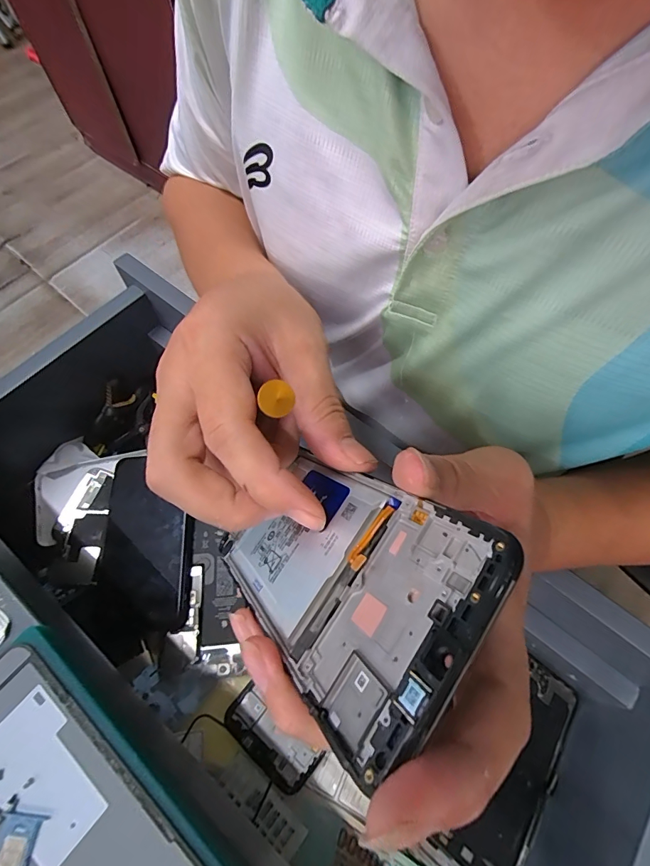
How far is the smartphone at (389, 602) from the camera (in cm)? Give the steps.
Edge pixels: (511, 534), (366, 796)
Physical span parallel to the image plane ≈ 11.4 cm
Span in the image = √((511 - 366)² + (796 - 534)²) = 299 px
Focal length ≈ 400 px
Depth = focal length · physical span / span in the image = 400 · 11.4 / 299 = 15.3 cm
